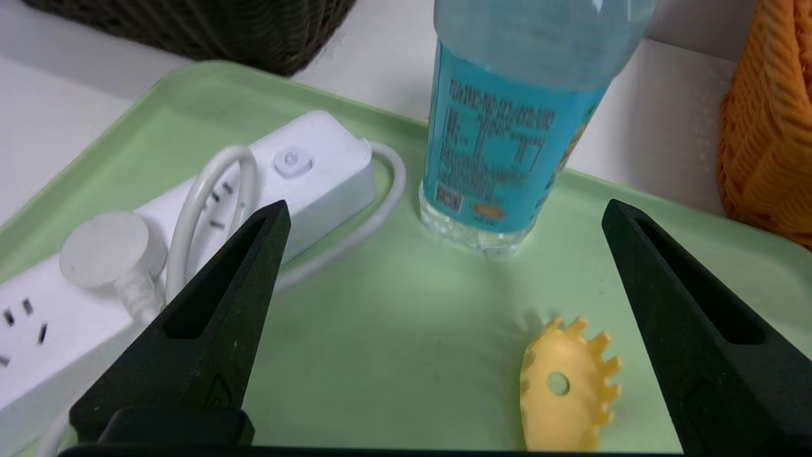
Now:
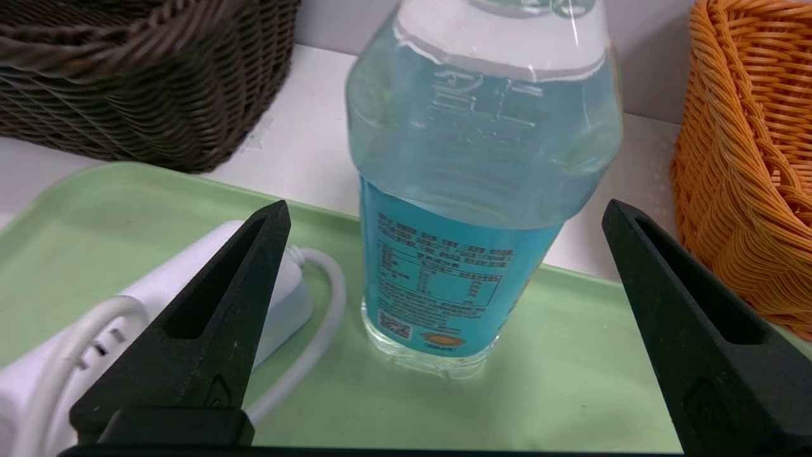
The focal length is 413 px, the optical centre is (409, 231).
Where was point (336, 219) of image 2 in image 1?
[402, 123]
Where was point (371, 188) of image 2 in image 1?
[446, 54]
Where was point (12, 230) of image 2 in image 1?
[134, 112]
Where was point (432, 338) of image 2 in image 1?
[479, 209]
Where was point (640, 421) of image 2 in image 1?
hidden
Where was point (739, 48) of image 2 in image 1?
out of view
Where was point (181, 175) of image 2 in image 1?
[268, 75]
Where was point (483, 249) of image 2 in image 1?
[532, 109]
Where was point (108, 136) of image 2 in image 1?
[211, 35]
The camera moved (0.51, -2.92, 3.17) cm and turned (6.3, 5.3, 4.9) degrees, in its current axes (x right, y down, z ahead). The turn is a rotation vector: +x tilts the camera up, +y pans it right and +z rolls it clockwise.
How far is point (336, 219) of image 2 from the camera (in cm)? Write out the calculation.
Same point in image 1: (402, 123)
Lens distortion: small
With the camera's turn undone = (402, 123) rotated by (-6.3, -5.3, -4.9) degrees = (357, 172)
Shift in y = 172 - 219 = -47 px
Pixels from centre = 172 - 231 = -59 px
Depth = (focal length * move down - pixels from centre * move ahead) / shift = (413 * (-2.92) - (-59) * 3.17) / (-47) = (-1205.96 - (-187.03)) / (-47) = -1018.93 / (-47) = 21.7 cm
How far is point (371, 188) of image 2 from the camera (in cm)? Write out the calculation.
Same point in image 1: (446, 54)
Lens distortion: small
With the camera's turn undone = (446, 54) rotated by (-6.3, -5.3, -4.9) degrees = (394, 105)
Shift in y = 105 - 188 = -83 px
Pixels from centre = 105 - 231 = -126 px
Depth = (focal length * move down - pixels from centre * move ahead) / shift = (413 * (-2.92) - (-126) * 3.17) / (-83) = (-1205.96 - (-399.42)) / (-83) = -806.54 / (-83) = 9.7 cm
